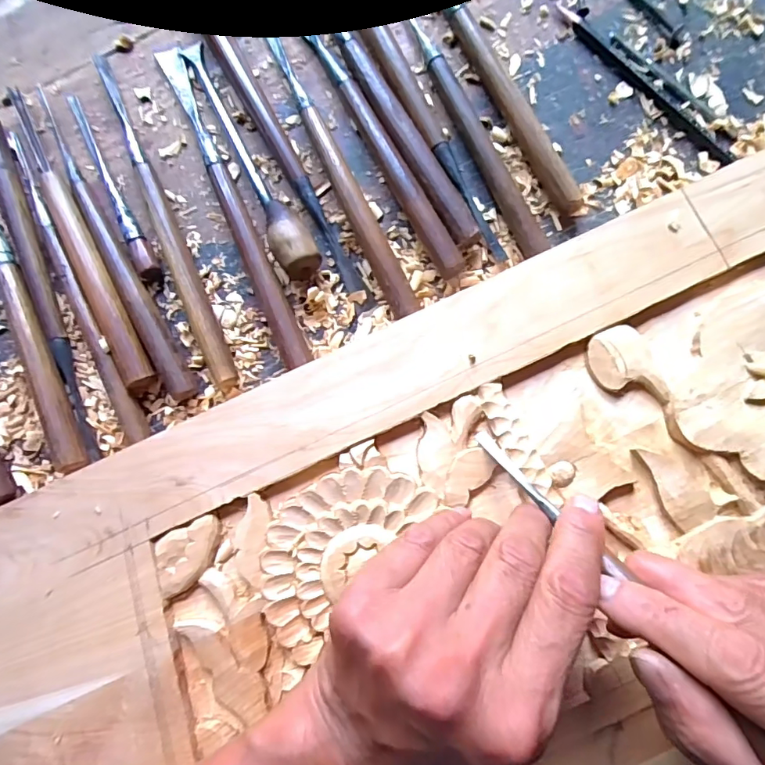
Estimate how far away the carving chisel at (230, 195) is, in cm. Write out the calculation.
Edges: (166, 49), (299, 364)
Physical size ≈ 22.8 cm
Size in pixels = √((299 − 166)² + (364 − 49)²) = 342 px
Focal length ≈ 490 px
Depth = focal length × physical size ÷ size in pixels = 490 × 22.8 ÷ 342 = 32.7 cm
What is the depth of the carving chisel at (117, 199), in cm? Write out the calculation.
Edges: (66, 99), (160, 287)
Physical size ≈ 14.4 cm
Size in pixels = √((160 − 66)² + (287 − 99)²) = 210 px
Depth = focal length × physical size ÷ size in pixels = 490 × 14.4 ÷ 210 = 33.6 cm
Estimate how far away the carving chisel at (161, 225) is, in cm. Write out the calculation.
Edges: (96, 56), (231, 394)
Physical size ≈ 24.5 cm
Size in pixels = √((231 − 96)² + (394 − 56)²) = 364 px
Depth = focal length × physical size ÷ size in pixels = 490 × 24.5 ÷ 364 = 33.0 cm
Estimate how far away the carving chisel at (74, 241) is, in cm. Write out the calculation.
Edges: (10, 96), (147, 390)
Physical size ≈ 22.0 cm
Size in pixels = √((147 − 10)² + (390 − 96)²) = 324 px
Depth = focal length × physical size ÷ size in pixels = 490 × 22.0 ÷ 324 = 33.3 cm
